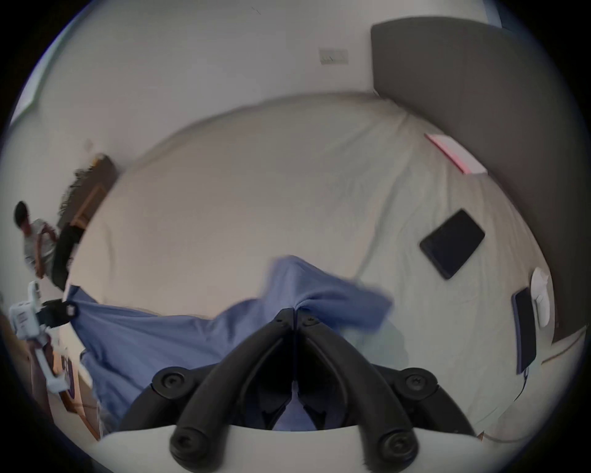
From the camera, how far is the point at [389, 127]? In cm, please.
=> It's about 46.1 cm away.
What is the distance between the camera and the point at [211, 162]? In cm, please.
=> Depth: 49.7 cm.
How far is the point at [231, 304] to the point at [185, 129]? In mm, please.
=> Best guess: 1302 mm.
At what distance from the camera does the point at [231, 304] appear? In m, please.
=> 0.231 m.
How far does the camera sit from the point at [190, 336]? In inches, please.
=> That's 7.8 in.
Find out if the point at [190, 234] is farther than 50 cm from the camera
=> Nope.
